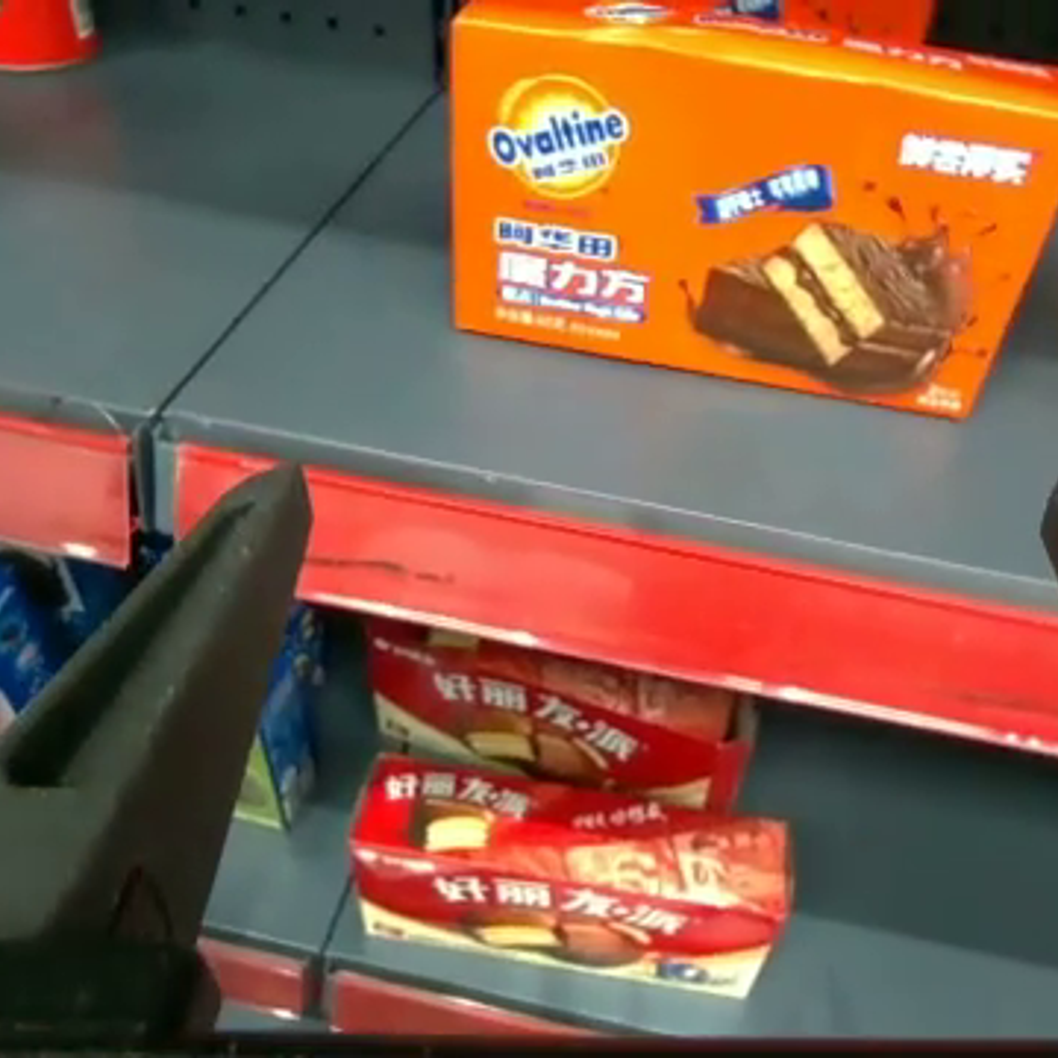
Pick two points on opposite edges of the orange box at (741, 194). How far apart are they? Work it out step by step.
Physical size ≈ 17.6 cm
Edge pixels: (454, 143), (1038, 248)
Apparent size = √((1038 - 454)² + (248 - 143)²) = 593 px
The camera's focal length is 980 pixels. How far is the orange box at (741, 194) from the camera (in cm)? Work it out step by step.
Depth = focal length · physical size / apparent size = 980 · 17.6 / 593 = 29.1 cm
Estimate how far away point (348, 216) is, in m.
0.391
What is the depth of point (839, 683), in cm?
29.0
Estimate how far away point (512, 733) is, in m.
0.641
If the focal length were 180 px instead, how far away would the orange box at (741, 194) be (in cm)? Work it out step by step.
Depth = focal length · physical size / apparent size = 180 · 17.6 / 593 = 5.3 cm
